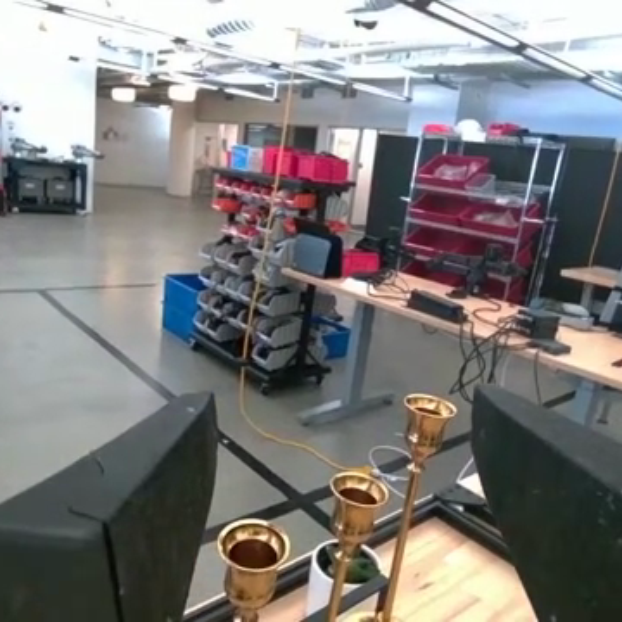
If the gripper were to line up with the brass candle stick holder at x=429, y=408, would it shift left or right?
a. right
b. left
Answer: a
how much further does the gripper need to advance to be level with the brass candle stick holder at x=429, y=408
a. 757 mm
b. 1417 mm
c. 405 mm
d. 216 mm
Answer: d
Is the gold candle stick holder at x=253, y=543 found on the right side of the jaws from the camera's view?
a. Yes
b. No
Answer: b
By how much should the gripper move forward to bring its tips level with the gold candle stick holder at x=253, y=543?
a. 65 mm
b. 110 mm
Answer: b
